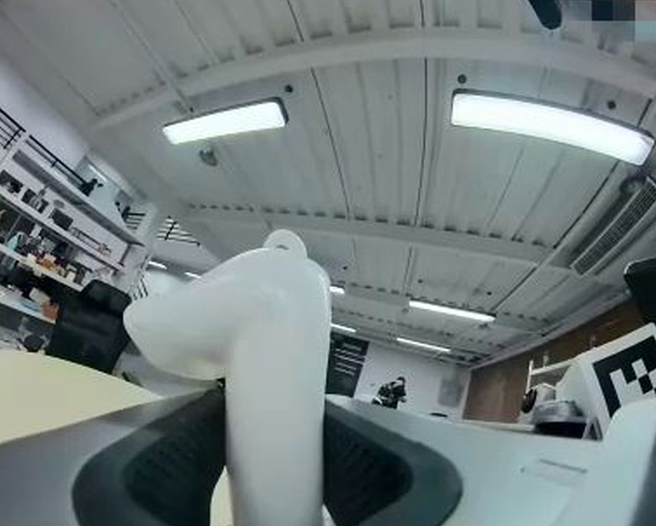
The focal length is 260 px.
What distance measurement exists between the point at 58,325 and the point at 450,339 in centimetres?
625.9

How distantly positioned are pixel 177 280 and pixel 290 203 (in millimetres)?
3191

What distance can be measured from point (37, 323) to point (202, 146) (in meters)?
2.729

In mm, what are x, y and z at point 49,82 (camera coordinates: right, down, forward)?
(-2776, -2017, 1406)

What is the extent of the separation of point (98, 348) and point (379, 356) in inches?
227.22

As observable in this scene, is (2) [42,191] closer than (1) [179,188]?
Yes

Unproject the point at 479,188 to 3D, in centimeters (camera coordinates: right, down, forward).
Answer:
(131.9, -62.4, 216.6)

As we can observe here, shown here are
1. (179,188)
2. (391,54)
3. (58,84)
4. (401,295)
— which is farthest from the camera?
(401,295)

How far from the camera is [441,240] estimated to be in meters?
2.728

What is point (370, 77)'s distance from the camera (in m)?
1.542

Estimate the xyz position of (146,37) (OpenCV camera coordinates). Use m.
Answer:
(-1.264, -1.791, 1.305)

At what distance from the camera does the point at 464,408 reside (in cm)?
542.7

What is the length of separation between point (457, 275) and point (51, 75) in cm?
548.6

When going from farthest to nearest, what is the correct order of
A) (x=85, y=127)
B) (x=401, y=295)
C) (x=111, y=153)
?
(x=401, y=295) → (x=111, y=153) → (x=85, y=127)

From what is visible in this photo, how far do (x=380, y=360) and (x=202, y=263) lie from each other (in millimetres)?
4507

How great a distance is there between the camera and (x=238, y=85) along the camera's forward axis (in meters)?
1.732

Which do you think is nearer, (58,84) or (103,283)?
(103,283)

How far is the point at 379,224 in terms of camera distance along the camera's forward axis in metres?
2.947

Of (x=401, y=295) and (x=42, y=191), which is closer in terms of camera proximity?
(x=42, y=191)

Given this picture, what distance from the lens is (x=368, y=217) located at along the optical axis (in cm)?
297.9

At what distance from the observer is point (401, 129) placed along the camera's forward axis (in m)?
1.862

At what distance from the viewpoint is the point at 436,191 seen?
7.730 feet

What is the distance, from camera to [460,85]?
144.6cm
